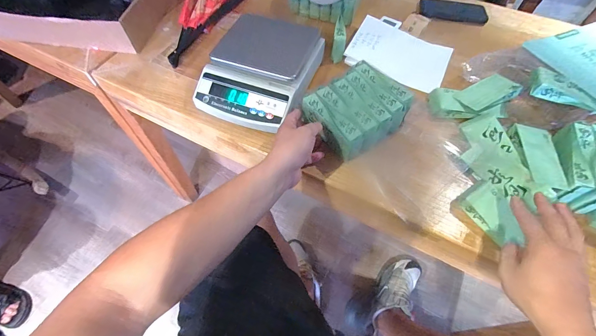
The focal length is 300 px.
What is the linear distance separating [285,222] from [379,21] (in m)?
0.802

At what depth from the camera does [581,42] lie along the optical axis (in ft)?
2.096

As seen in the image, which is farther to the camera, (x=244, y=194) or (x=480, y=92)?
(x=480, y=92)

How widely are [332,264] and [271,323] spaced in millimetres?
663

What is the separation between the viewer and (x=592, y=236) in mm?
471

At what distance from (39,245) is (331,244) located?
1130 mm

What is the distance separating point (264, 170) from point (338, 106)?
0.212 m

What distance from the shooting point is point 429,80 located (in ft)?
2.099

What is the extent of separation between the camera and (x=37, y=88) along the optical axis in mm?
1503

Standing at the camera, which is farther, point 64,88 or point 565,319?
point 64,88

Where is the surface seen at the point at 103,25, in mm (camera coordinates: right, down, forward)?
(-423, -311, 629)

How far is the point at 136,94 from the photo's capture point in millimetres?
621

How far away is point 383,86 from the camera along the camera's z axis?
55.4 centimetres

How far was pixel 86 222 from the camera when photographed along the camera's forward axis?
1.217m

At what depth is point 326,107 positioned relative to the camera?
52.8 cm

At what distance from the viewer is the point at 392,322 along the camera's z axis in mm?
891

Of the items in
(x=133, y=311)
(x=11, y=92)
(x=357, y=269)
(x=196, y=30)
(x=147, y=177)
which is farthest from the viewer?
(x=11, y=92)

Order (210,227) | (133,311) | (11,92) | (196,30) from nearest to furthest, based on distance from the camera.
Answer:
(133,311), (210,227), (196,30), (11,92)

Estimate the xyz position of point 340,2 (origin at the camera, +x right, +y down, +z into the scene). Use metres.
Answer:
(0.100, -0.393, 0.695)

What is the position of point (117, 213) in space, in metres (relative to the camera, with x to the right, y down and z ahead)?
(-0.766, 0.191, 1.257)

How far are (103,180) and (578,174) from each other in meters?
1.516

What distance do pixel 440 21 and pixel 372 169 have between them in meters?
0.470

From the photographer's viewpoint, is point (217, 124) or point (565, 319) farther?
point (217, 124)
